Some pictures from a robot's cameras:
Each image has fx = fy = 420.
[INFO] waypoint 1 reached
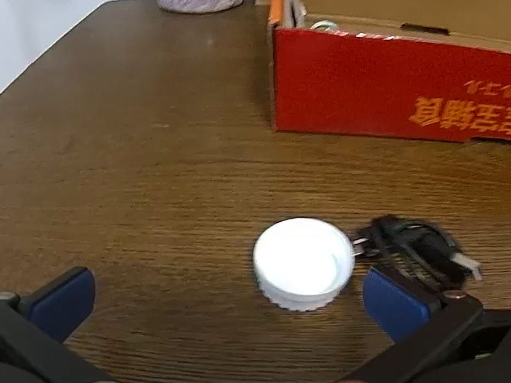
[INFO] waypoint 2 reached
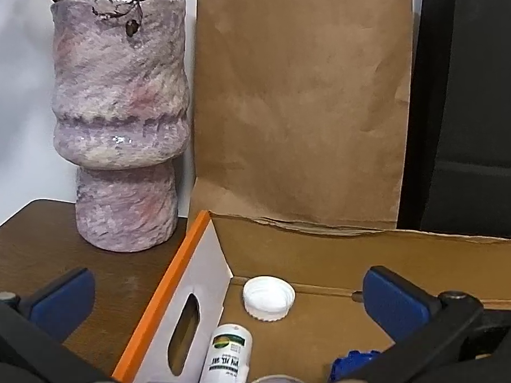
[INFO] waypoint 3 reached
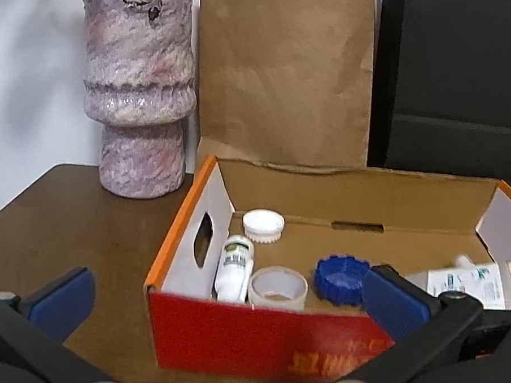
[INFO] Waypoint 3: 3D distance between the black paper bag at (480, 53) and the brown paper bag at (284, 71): 23 cm
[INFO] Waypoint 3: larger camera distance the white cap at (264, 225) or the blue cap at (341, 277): the white cap
